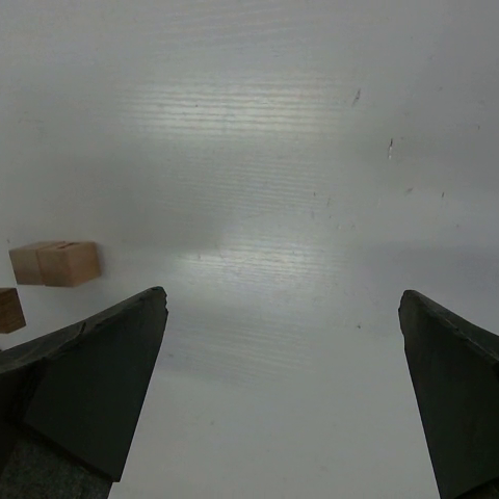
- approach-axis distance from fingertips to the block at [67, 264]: 10.6 cm
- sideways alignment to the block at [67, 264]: left 17.1 cm
